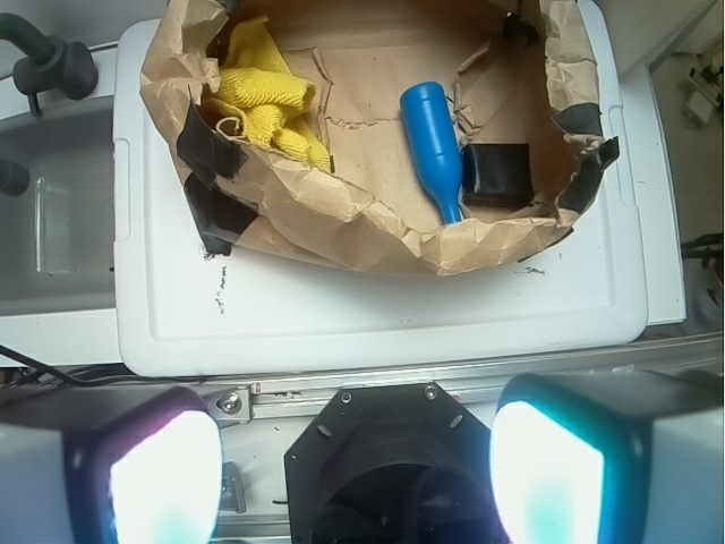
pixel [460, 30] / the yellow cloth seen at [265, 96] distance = 6.4in
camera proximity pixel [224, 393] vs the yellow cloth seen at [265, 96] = the yellow cloth seen at [265, 96]
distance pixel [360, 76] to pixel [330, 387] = 9.1in
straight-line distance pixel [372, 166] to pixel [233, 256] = 4.8in
